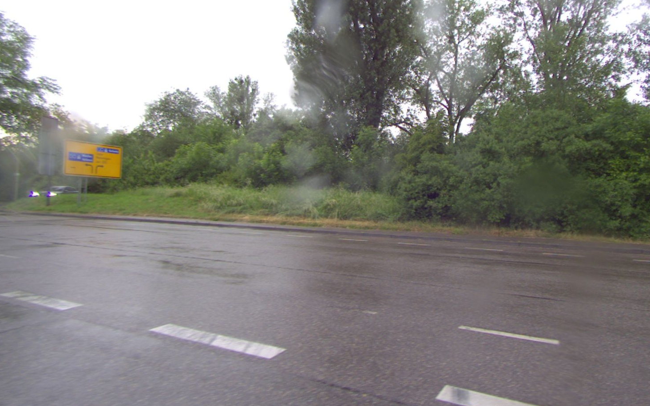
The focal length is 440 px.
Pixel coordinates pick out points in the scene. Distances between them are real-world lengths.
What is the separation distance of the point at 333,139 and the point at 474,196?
17.8 metres

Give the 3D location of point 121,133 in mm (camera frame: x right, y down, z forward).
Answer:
(-16378, -5427, 36924)

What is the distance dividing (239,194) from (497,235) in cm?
1291

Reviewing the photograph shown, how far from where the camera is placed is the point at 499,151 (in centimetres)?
1602

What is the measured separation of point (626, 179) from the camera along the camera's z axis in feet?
45.2

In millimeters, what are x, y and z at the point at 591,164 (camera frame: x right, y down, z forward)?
(9158, -1273, 14263)

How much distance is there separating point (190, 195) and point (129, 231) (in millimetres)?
10370

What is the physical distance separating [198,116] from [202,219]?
36.5 meters

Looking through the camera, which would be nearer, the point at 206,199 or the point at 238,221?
the point at 238,221

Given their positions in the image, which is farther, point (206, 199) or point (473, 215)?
point (206, 199)

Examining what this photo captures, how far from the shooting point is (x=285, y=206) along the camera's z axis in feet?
64.7

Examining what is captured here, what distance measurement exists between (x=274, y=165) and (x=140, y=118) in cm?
3490

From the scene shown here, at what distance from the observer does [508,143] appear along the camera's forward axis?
16.1 m

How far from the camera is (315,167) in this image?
93.6 ft

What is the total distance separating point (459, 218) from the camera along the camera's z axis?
15658mm

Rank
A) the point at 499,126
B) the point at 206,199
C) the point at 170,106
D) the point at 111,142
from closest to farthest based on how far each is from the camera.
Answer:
the point at 499,126 → the point at 206,199 → the point at 111,142 → the point at 170,106

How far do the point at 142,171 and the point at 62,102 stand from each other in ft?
51.0

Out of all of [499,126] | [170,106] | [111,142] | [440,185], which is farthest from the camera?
[170,106]

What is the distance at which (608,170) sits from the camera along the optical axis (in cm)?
1387

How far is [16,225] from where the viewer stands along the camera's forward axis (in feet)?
50.0

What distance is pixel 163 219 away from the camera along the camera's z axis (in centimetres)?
1955

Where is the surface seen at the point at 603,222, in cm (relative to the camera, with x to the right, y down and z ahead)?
(879, 59, 1312)
